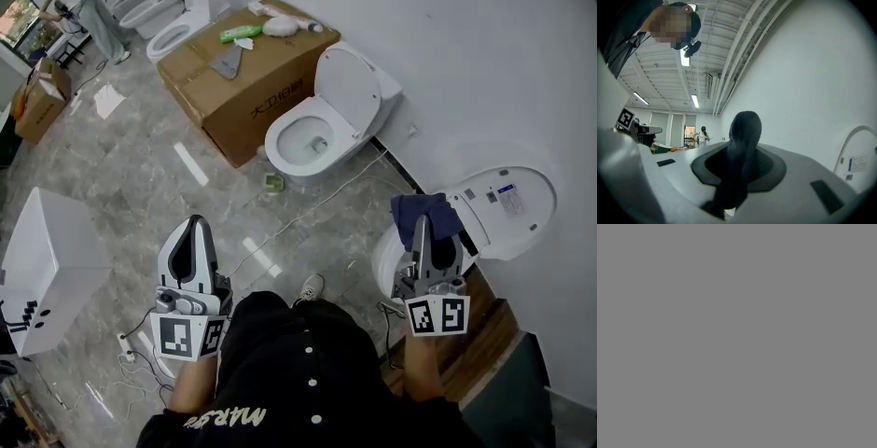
Question: I want the depth gap: how far behind the spot at column 692, row 82 is the spot at column 695, row 144, in metres? Tell me briefly.
Answer: Roughly 1.56 m.

Question: Is the spot at column 729, row 89 nearer to the camera than the spot at column 689, row 124, or the other way round? Tell me briefly.
Answer: The spot at column 729, row 89 sits closer.

Question: Tell me the distance from the camera to the spot at column 736, row 110. Give it in metres. Tell me briefly.
Answer: Around 1.91 m.

Question: Could you estimate how far the spot at column 720, row 64 is from the camera, in metres? Tell me briefly.
Answer: Maybe 1.55 m.

Question: what is distance of the spot at column 699, row 74 to the camera
Give it in metres. Tell me briefly.
Answer: Looks like 1.73 m.

